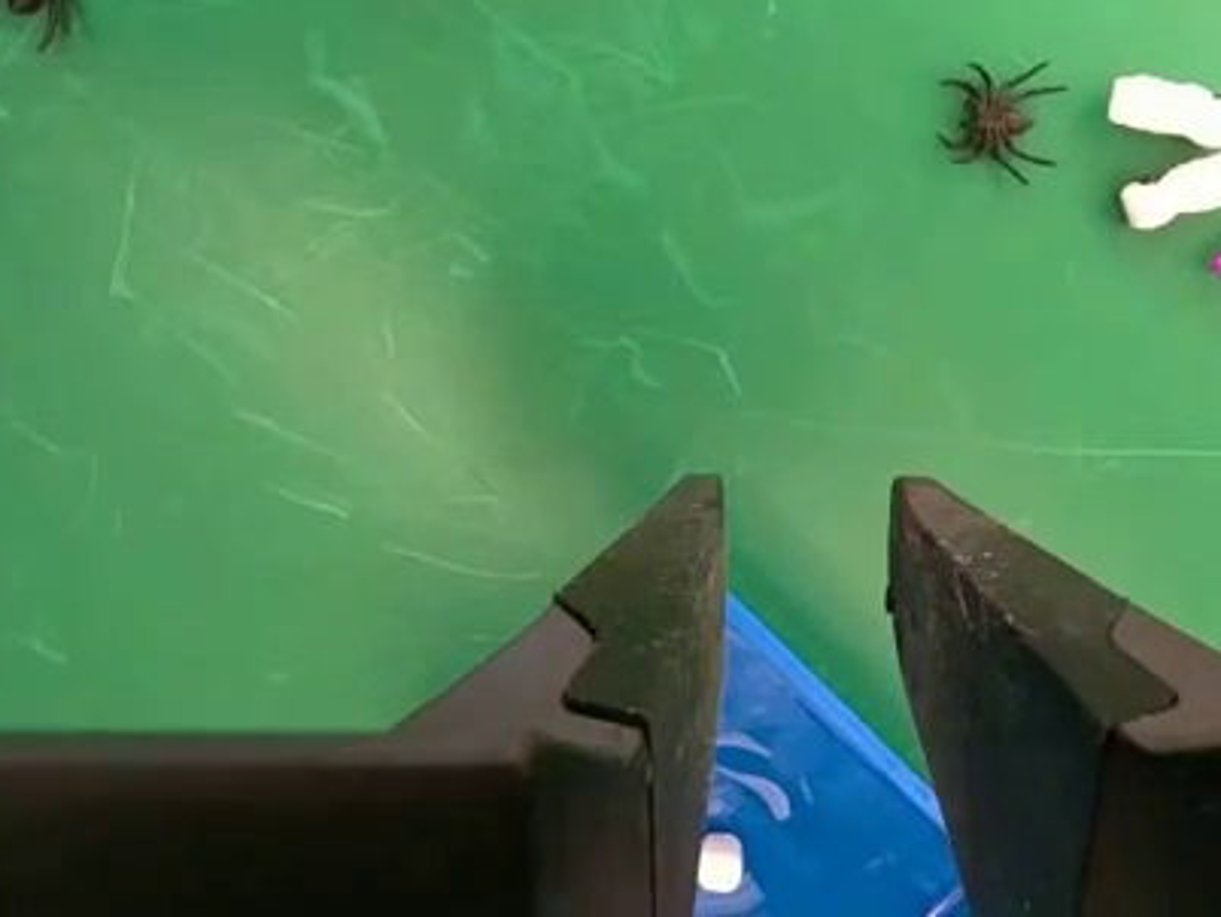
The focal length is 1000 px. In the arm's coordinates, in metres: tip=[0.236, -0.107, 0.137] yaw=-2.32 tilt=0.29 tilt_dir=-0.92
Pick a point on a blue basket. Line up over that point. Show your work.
Blue basket: at (788, 766)
Spot straight below the gripper: (752, 395)
Offset right in the picture ≈ 0.010 m
Offset up in the picture ≈ -0.097 m
Picture right, in the arm's axes = (cos(yaw), sin(yaw)) = (cos(-2.32), sin(-2.32)) = (-0.681, -0.732)
Picture up, in the arm's axes = (-sin(yaw), cos(yaw)) = (0.732, -0.681)
Move = offset right · picture right + offset up · picture up = 0.010 · (-0.681, -0.732) + (-0.097) · (0.732, -0.681) = (-0.078, 0.059) m
Target = tip + move = (0.236, -0.107) + (-0.078, 0.059) = (0.158, -0.048) m
Length of the move = √((-0.078)² + 0.059²) = 0.098 m
Lined up before the move (within 0.02 m)? 0.098 ≥ 0.02, so no
